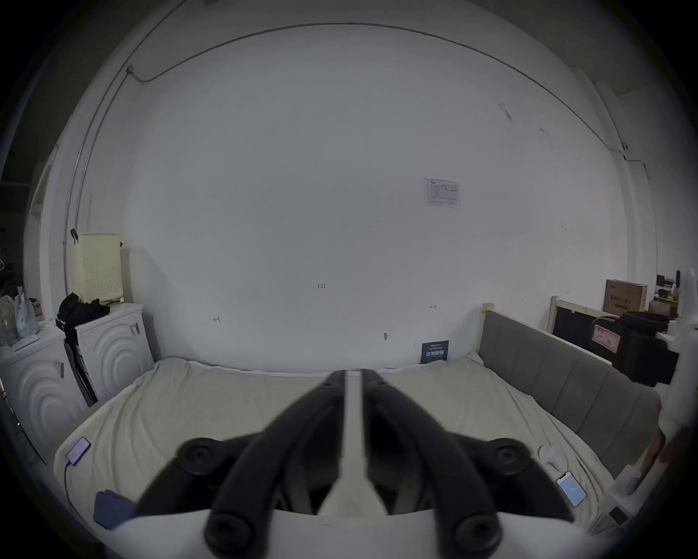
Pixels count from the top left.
[request] What's the distance to pixel column 322, row 160 from the camera position? Report lengths in centimeters. Roughly is fine.
[reply] Roughly 97 cm from the viewpoint.
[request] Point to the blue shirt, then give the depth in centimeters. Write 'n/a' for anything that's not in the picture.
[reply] n/a
[request] How far is pixel column 422, row 362 from me, looking through this camera? Report lengths in centimeters. Roughly is fine.
[reply] Somewhere near 112 cm.
[request] Find the distance between the beige bed sheet near column 235, row 408 and the camera. Report lengths in centimeters. Roughly is fine. Write 'n/a' for anything that's not in the picture.
[reply] It's roughly 66 cm from the lens.
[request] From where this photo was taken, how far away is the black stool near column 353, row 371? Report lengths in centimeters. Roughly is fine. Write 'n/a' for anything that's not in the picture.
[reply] n/a
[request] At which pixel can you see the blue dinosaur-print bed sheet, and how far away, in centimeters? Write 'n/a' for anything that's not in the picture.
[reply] n/a
